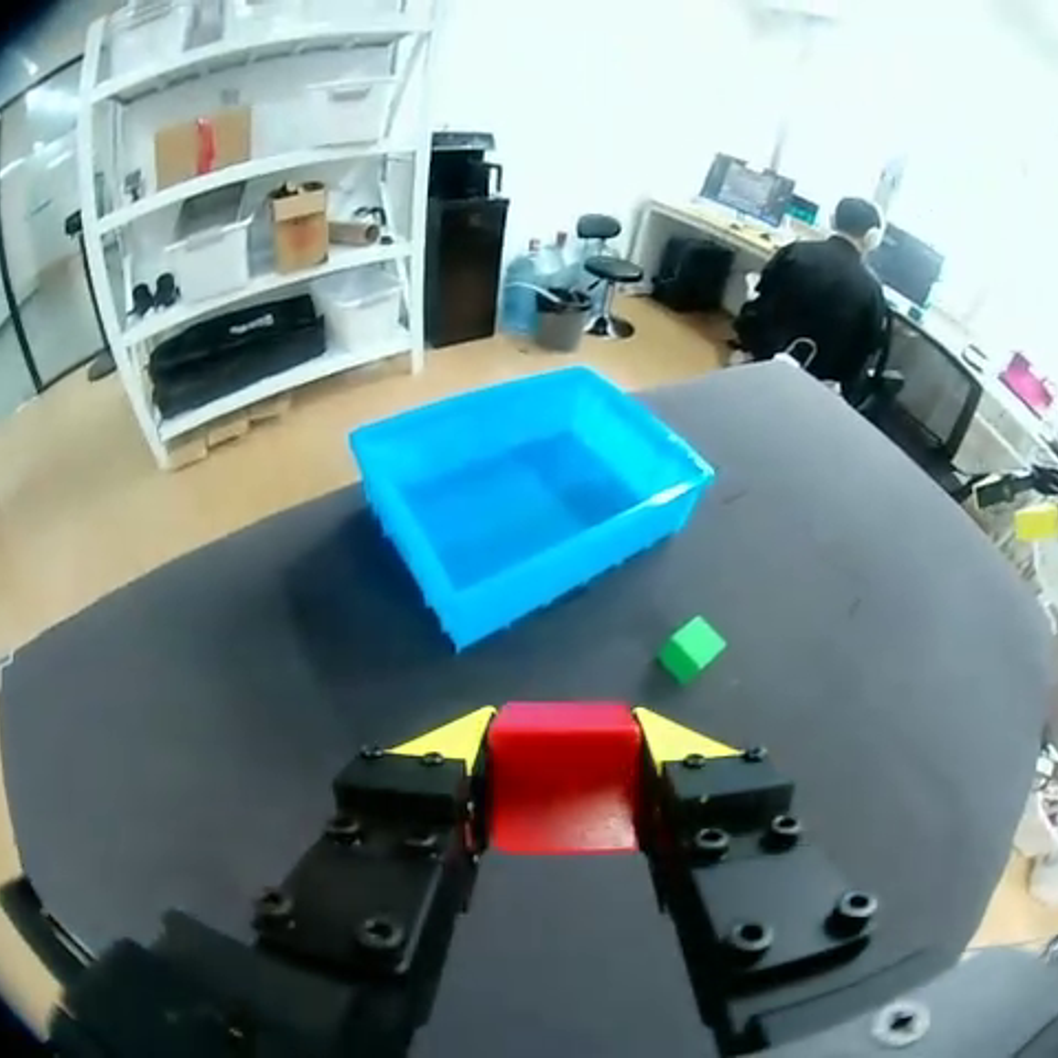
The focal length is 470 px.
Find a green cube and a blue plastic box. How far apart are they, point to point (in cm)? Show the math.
Green cube: pixel (695, 646), depth ~ 28.9 cm
Blue plastic box: pixel (525, 497), depth ~ 38.5 cm
Gap in the image plane ~ 15.8 cm
Depth gap = 38.5 - 28.9 = 9.6 cm
Straight-line distance = sqrt(gap in the image plane**2 + depth gap**2) = sqrt(15.8**2 + 9.6**2) = 18.5 cm
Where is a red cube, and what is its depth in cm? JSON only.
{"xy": [558, 779], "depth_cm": 9.0}
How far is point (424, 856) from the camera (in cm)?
6.0
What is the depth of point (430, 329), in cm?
179.1
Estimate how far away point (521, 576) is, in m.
0.261
